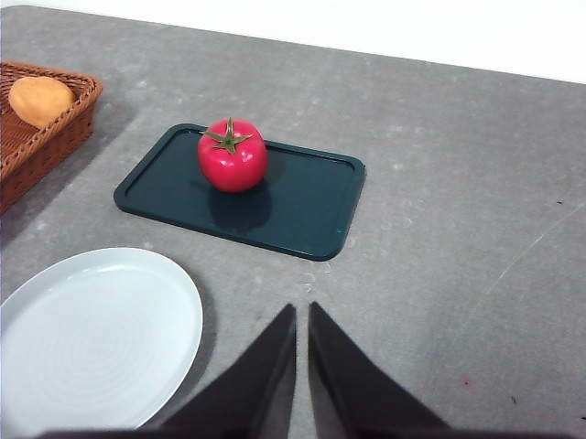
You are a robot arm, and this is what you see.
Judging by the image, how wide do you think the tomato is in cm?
My estimate is 7 cm.

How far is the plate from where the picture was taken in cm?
Looks like 33 cm.

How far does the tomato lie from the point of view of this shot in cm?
Maybe 43 cm.

